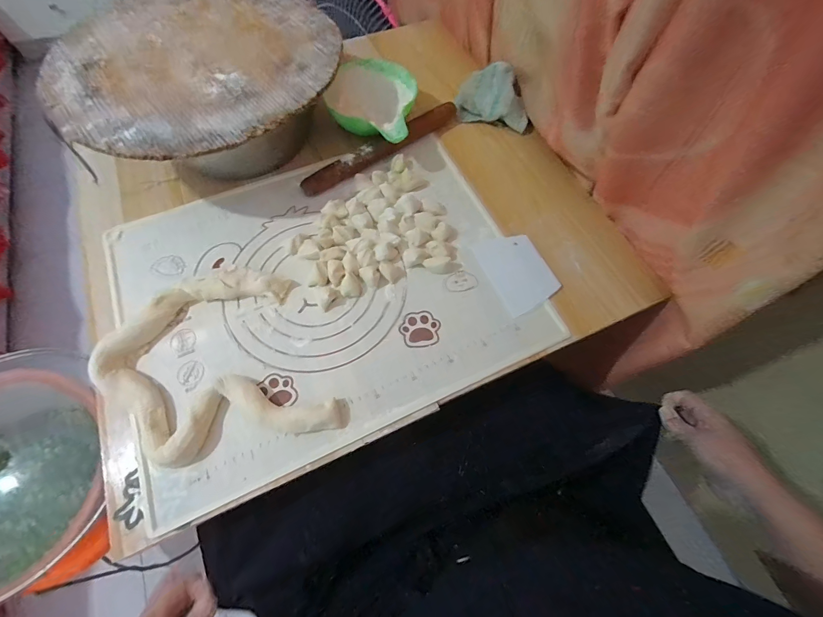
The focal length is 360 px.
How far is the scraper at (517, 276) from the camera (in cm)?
48.0
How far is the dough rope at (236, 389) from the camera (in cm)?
40.4
